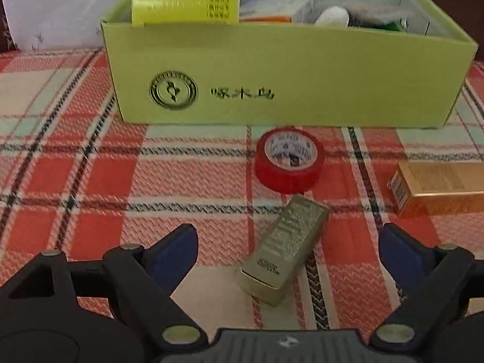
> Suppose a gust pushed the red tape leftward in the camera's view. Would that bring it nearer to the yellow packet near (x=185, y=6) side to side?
yes
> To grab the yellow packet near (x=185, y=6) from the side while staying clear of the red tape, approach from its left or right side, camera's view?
left
